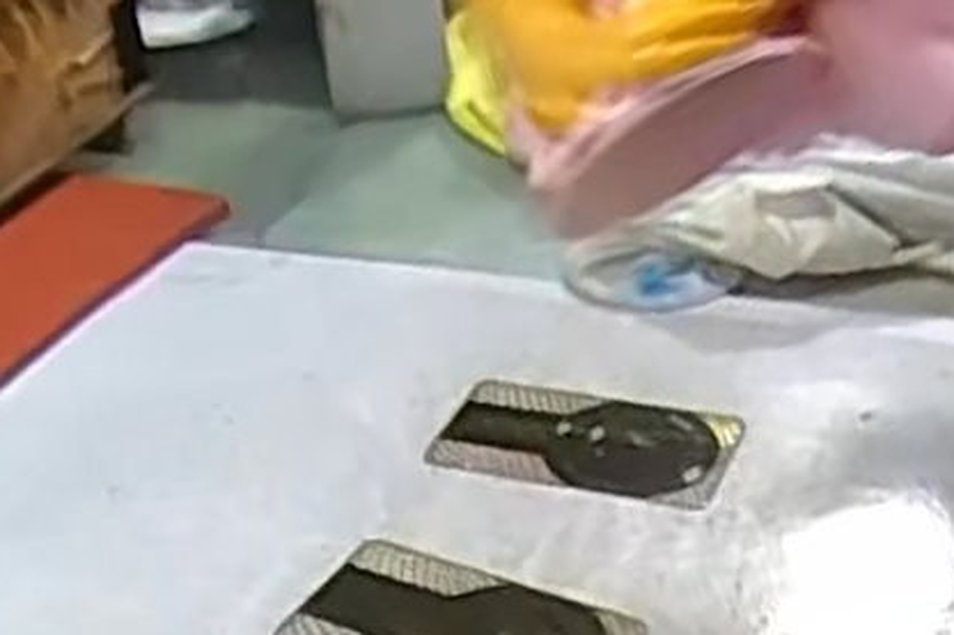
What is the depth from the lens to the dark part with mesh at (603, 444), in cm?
47.9
